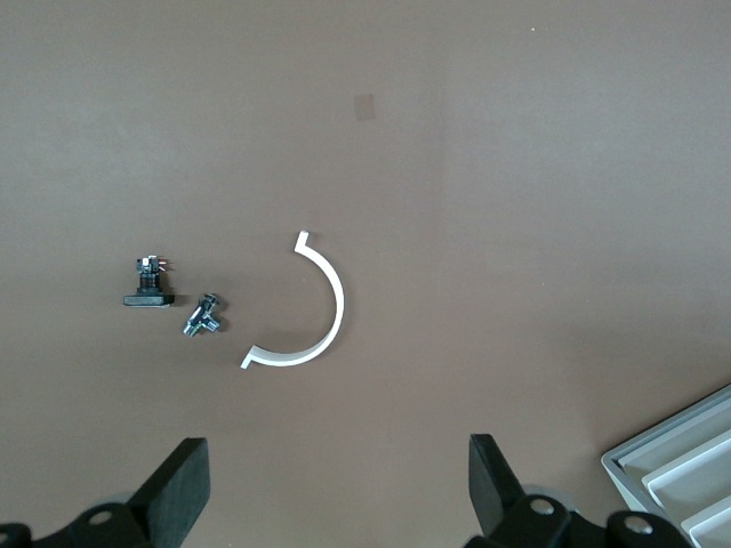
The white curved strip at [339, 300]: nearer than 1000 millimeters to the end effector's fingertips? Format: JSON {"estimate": true}
